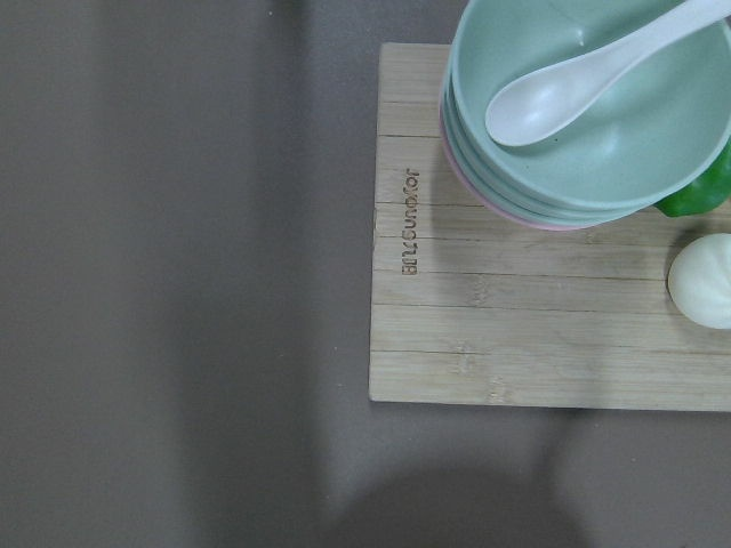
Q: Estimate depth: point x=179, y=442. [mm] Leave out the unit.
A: 359
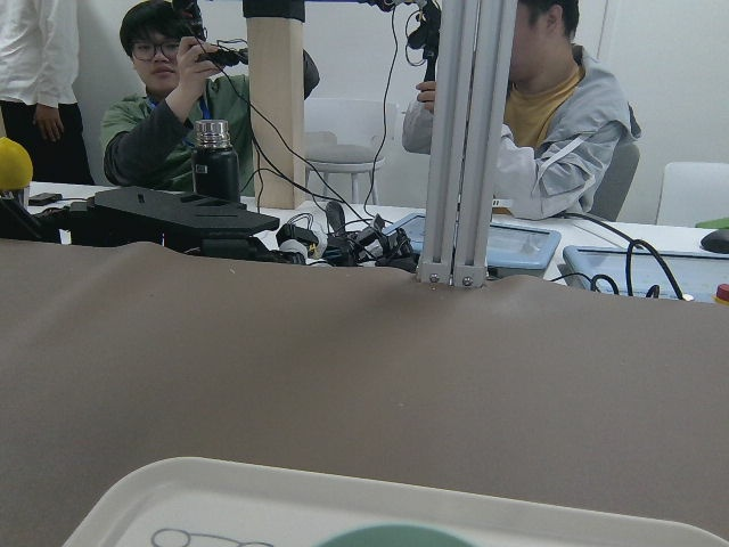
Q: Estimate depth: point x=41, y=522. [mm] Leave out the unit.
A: 258
